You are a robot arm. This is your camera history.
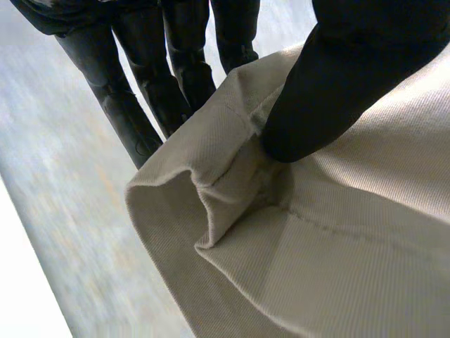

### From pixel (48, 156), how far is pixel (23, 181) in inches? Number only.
3.3

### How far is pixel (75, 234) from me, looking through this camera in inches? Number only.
27.1

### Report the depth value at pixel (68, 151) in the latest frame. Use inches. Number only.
28.1

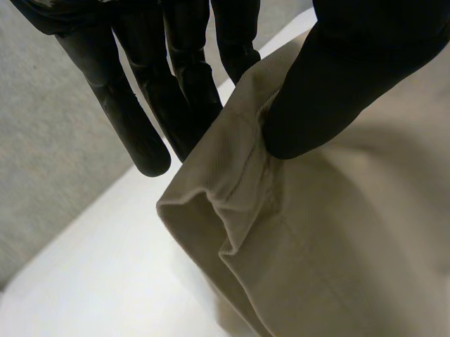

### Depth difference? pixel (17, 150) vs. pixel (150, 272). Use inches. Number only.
9.9

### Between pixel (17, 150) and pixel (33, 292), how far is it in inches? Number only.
12.5

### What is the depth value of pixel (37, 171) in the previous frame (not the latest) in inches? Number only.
27.4

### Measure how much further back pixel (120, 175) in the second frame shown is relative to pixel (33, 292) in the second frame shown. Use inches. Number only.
8.5

